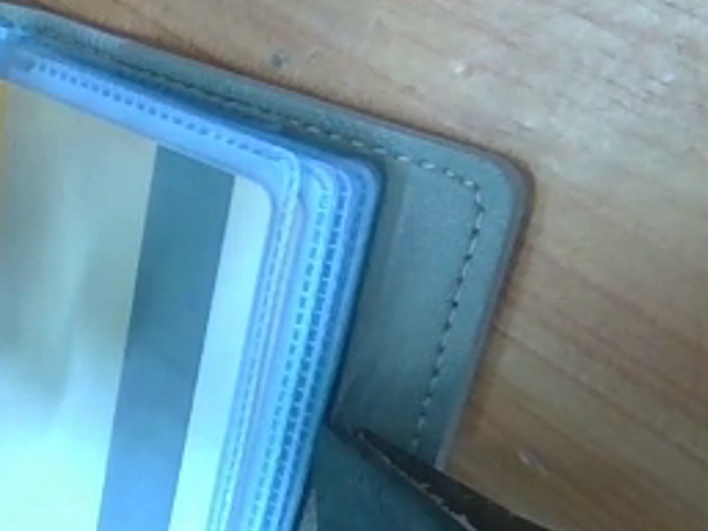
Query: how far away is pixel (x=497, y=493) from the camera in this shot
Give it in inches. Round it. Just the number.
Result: 6
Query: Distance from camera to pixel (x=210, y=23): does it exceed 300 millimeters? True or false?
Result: false
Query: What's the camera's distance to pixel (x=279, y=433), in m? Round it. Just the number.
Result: 0.15
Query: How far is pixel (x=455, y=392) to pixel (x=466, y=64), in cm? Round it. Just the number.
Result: 4
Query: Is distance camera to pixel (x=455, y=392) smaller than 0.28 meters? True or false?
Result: true
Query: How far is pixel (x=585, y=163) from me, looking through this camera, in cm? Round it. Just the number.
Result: 13
